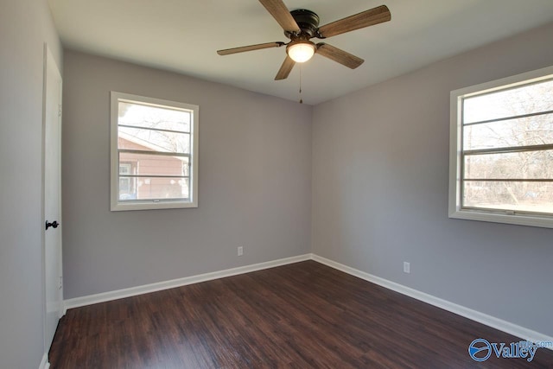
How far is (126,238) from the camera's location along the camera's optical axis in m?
3.04

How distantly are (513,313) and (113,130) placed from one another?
4.37 metres

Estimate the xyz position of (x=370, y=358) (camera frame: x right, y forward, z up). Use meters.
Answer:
(0.72, 2.04, -1.34)

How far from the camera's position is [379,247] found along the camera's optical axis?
353 centimetres

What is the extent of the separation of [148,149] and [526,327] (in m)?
4.19

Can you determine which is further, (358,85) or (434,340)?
(358,85)

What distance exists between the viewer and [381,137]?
139 inches

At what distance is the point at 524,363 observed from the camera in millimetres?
2018

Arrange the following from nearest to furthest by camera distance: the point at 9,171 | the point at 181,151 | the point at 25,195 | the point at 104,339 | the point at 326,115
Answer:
the point at 9,171
the point at 25,195
the point at 104,339
the point at 181,151
the point at 326,115

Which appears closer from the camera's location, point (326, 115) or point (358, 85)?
point (358, 85)

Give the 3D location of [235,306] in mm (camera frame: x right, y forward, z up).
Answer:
(-443, 2852, -1315)

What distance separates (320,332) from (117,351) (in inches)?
65.8

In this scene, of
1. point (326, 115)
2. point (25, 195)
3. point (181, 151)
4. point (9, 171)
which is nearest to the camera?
point (9, 171)

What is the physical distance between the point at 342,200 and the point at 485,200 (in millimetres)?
1770

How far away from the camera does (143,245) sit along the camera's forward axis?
3146mm

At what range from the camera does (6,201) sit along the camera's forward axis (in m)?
1.24

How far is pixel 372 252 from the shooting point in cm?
361

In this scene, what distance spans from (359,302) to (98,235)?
2.98m

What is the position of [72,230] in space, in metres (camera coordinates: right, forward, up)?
(-2.13, 2.75, -0.48)

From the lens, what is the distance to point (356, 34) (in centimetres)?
238

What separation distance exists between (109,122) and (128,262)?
1601 millimetres

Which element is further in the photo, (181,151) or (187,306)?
(181,151)

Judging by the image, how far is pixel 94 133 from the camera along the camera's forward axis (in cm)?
286
